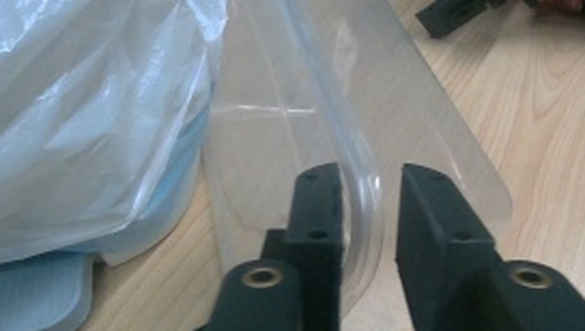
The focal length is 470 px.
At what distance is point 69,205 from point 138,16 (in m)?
0.055

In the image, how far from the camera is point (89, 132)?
4.63 inches

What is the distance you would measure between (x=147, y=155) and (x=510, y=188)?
0.596 feet

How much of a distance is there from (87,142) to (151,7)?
3.9 cm

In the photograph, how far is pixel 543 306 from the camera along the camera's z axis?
6.2 centimetres

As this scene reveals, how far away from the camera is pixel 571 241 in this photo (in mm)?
213

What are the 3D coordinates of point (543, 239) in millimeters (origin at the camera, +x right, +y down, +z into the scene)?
(121, 36, 214)

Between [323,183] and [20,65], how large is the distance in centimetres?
6.3

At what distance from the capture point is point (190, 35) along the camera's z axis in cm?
15.0

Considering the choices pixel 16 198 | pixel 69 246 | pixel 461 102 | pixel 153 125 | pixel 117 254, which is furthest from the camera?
pixel 461 102

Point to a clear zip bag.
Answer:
[345,93]

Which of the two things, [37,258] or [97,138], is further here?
[37,258]

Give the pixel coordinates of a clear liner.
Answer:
(33, 93)

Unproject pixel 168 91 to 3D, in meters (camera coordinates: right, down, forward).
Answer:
(-0.037, -0.022, 0.146)

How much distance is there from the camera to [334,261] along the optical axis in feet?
0.253

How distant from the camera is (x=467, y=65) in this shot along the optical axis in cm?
29.9

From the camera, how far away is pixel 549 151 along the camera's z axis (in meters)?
0.251

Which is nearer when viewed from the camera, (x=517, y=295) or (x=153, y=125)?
(x=517, y=295)

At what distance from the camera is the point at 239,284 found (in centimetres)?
7.1
